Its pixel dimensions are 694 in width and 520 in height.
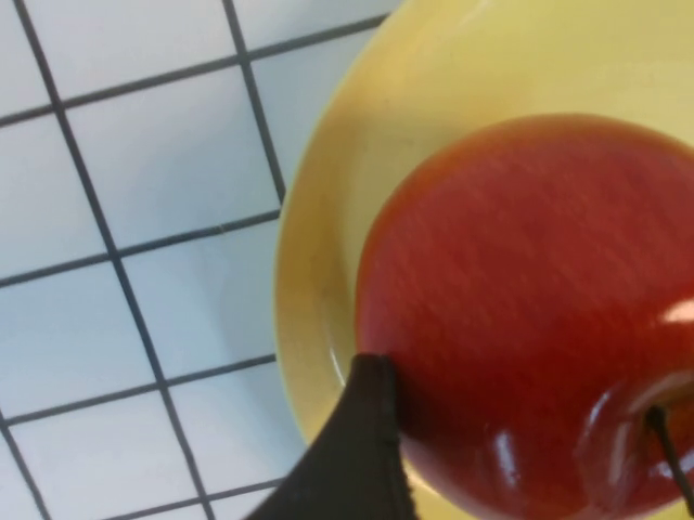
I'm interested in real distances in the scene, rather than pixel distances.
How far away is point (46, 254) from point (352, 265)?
0.282ft

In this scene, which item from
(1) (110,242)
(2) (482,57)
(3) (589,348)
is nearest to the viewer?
(3) (589,348)

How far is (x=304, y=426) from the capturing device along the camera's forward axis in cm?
17.8

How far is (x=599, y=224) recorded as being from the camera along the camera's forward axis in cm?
9.5

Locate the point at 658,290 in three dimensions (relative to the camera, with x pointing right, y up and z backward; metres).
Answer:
(0.043, -0.003, -0.090)

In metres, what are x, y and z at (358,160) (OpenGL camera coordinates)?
(0.004, 0.027, -0.166)

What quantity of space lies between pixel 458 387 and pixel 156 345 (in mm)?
119

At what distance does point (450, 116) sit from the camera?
0.17 metres

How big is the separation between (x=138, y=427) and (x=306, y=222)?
87mm

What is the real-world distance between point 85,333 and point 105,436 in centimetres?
3.4

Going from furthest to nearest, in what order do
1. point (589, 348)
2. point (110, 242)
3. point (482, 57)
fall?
point (110, 242) → point (482, 57) → point (589, 348)

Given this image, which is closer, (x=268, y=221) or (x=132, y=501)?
(x=268, y=221)

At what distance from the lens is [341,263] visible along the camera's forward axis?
17.5cm

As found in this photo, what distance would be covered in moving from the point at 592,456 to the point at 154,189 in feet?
0.43

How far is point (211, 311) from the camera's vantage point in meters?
0.19

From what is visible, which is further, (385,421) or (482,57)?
(482,57)

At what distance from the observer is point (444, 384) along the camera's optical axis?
98 mm

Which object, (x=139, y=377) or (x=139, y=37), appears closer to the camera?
(x=139, y=37)

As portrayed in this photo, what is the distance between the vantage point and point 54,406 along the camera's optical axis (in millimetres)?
199

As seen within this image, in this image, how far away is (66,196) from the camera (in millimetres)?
180

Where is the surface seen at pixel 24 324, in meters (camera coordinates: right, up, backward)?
(-0.092, -0.016, -0.191)

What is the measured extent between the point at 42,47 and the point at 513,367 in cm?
14.5

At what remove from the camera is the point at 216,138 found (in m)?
0.17
